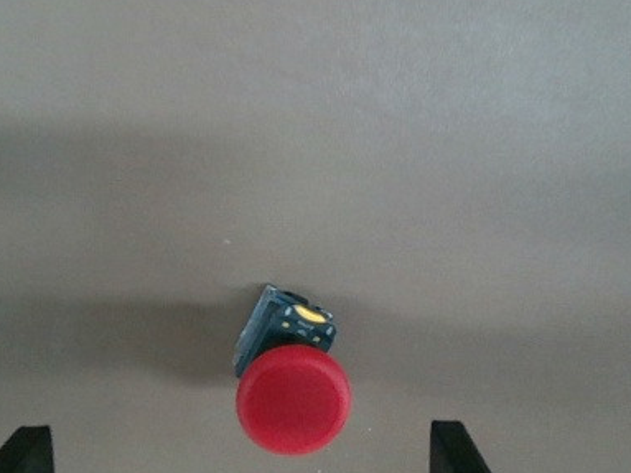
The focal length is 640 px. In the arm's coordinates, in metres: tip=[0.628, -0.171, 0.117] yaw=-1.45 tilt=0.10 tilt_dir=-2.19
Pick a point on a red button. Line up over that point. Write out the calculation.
Red button: at (292, 396)
Going straight down, the gripper lands at: (242, 294)
Gap right in the image ≈ 0.016 m
Gap up in the image ≈ -0.012 m
Image right, in the arm's axes = (cos(yaw), sin(yaw)) = (cos(-1.45), sin(-1.45)) = (0.121, -0.993)
Image up, in the arm's axes = (-sin(yaw), cos(yaw)) = (0.993, 0.121)
Move = gap right × image right + gap up × image up = 0.016 × (0.121, -0.993) + (-0.012) × (0.993, 0.121) = (-0.010, -0.017) m
New position = tip + move = (0.628, -0.171) + (-0.010, -0.017) = (0.618, -0.188) m
Length of the move = √((-0.010)² + (-0.017)²) = 0.01972 m
Lined up before moving (within 0.02 m)? 0.01972 < 0.02, so yes
